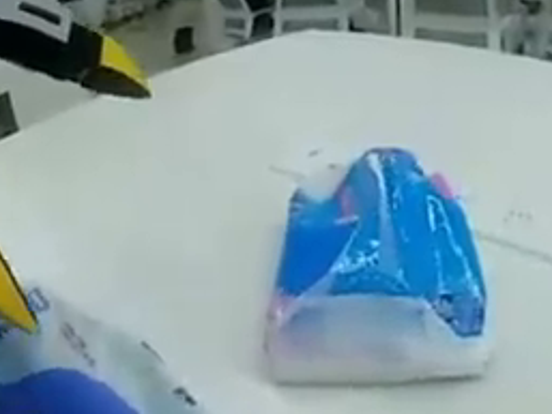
Question: what is distance between the surface at <41, 84> and the surface at <138, 204>
Report lengths in cm. Roughly is fine. Reply in plain English.
Answer: Roughly 177 cm in a straight line.

Question: Range to the surface at <138, 204>? Report lengths in cm. Roughly is fine. Reply in plain English.
Answer: Close to 36 cm.

Question: Give the 3D distance separating the surface at <9, 286> and the surface at <314, 380>. Report lengths in cm. Roughly is fine. Reply in plain English.
Answer: approx 14 cm

